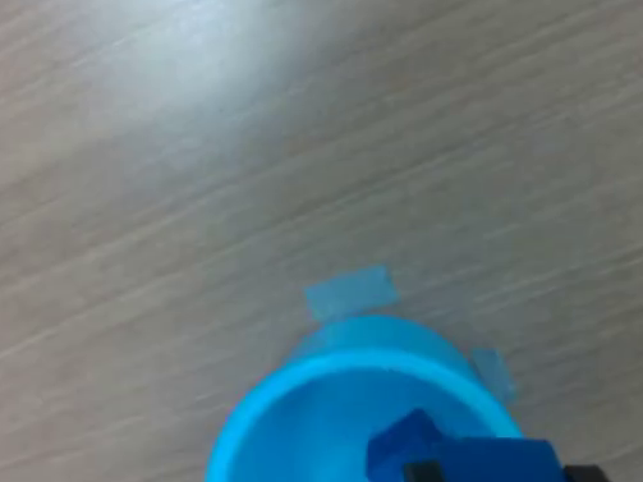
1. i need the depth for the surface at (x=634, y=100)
Approx. 27.5 cm.
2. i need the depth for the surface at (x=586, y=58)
Approx. 27.5 cm.
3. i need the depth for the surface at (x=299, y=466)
Approx. 29.8 cm.
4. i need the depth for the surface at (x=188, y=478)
Approx. 31.5 cm.
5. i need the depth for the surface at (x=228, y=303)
Approx. 30.2 cm.
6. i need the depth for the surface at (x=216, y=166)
Approx. 29.3 cm.
